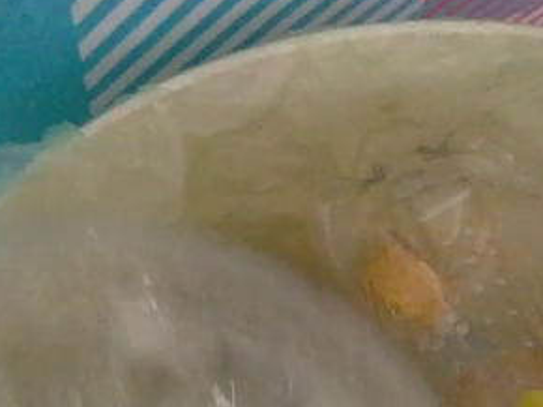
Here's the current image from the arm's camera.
Operator: What's the 3D distance pixel (190, 90) to pixel (515, 120)?
Robot: Approx. 84 millimetres
Operator: Depth check: is pixel (515, 120) in front of pixel (190, 90) from the camera's point of view?
Robot: No
Operator: How far is pixel (396, 120) from me, looking through this camera?
Robot: Approx. 182 millimetres
Operator: How far is pixel (146, 109) from where the picture was taken?
Robot: Approx. 141 millimetres
Operator: For the log: distance between pixel (433, 59) and pixel (461, 165)?
Robot: Approx. 45 millimetres
Operator: I'd like the distance from the camera to pixel (461, 165).
Robot: Approx. 199 millimetres
Operator: Along the viewing direction, how far away is pixel (510, 165)?
Robot: Approx. 199 millimetres
